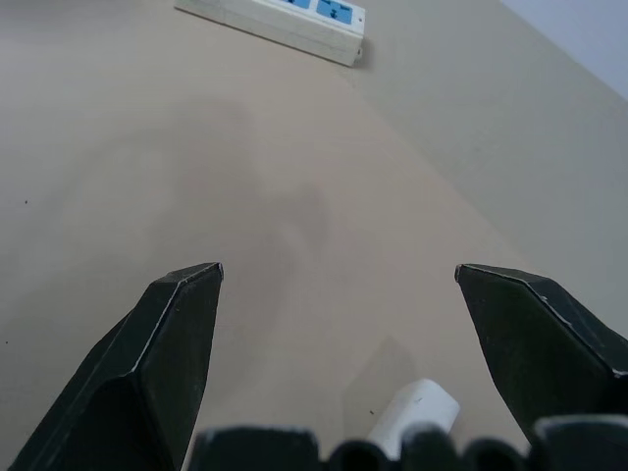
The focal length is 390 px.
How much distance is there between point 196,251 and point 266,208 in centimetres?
5.7

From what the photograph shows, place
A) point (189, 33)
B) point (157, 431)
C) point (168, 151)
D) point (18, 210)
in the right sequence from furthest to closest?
point (189, 33) → point (168, 151) → point (18, 210) → point (157, 431)

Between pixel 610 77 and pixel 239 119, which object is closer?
pixel 239 119

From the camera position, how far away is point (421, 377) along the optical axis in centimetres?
22.3

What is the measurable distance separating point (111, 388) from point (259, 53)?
345 mm

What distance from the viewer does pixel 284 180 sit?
27.8cm

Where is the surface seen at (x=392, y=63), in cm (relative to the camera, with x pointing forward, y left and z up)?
(40.8, -9.0, 18.2)

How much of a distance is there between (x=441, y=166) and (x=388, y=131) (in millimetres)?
56

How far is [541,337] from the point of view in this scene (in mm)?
70

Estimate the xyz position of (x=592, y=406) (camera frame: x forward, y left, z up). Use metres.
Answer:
(0.061, -0.045, -0.027)

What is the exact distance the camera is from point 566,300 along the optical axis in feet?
0.230

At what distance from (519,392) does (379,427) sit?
14.0 centimetres

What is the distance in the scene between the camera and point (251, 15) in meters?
0.338

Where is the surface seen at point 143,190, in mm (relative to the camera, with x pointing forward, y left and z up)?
(238, 102, 27)

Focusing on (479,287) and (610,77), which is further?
(610,77)

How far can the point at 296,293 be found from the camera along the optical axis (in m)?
0.231

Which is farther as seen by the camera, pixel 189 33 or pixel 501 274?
pixel 189 33

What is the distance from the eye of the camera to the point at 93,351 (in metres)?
0.062

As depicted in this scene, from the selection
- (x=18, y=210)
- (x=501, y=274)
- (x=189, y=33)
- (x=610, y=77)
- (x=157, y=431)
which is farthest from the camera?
(x=610, y=77)

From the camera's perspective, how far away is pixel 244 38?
35.1cm

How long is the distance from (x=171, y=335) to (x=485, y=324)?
0.070 m

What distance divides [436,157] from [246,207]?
18.9 centimetres

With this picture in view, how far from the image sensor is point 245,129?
292 mm
